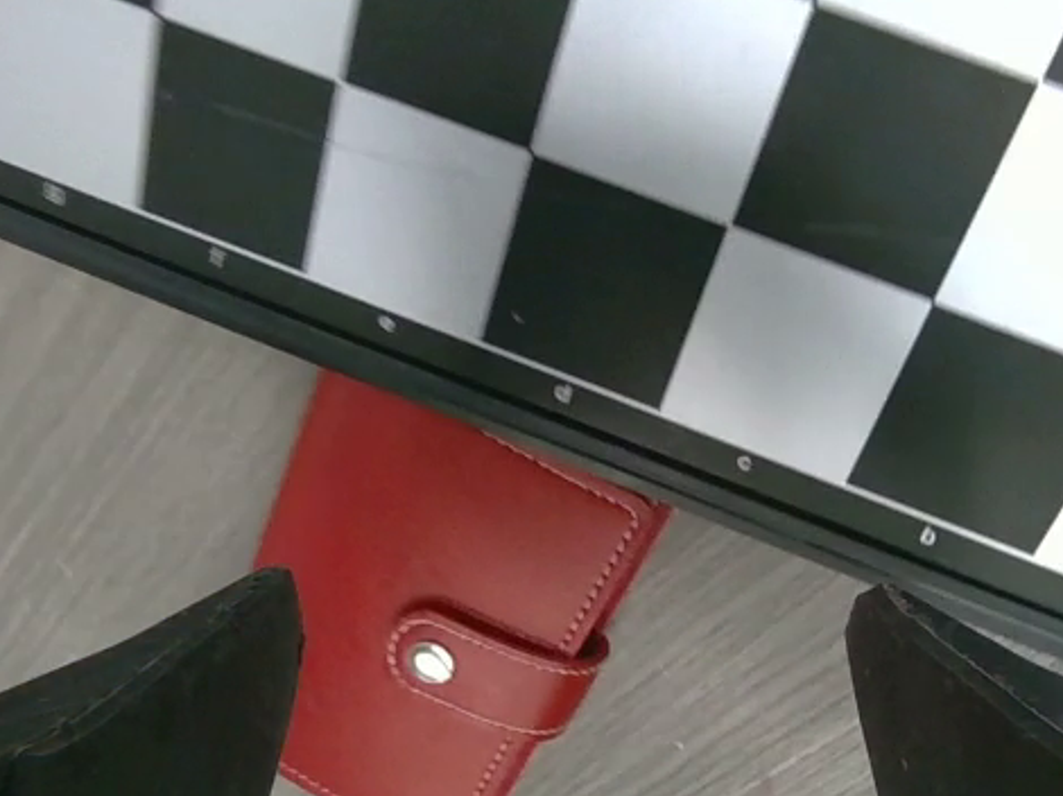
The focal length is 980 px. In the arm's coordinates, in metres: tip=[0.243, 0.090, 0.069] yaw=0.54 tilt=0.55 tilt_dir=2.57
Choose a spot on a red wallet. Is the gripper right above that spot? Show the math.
Red wallet: at (464, 552)
Spot straight below the gripper: (636, 499)
Offset right in the picture ≈ -0.035 m
Offset up in the picture ≈ -0.015 m
Picture right, in the arm's axes = (cos(yaw), sin(yaw)) = (cos(0.54), sin(0.54)) = (0.858, 0.514)
Picture up, in the arm's axes = (-sin(yaw), cos(yaw)) = (-0.514, 0.858)
Move = offset right × picture right + offset up × picture up = -0.035 × (0.858, 0.514) + (-0.015) × (-0.514, 0.858) = (-0.022, -0.031) m
New position = tip + move = (0.243, 0.090) + (-0.022, -0.031) = (0.221, 0.059) m
Distance to move = √((-0.022)² + (-0.031)²) = 0.038 m
Lined up (within 0.02 m)? 0.038 ≥ 0.02, so no
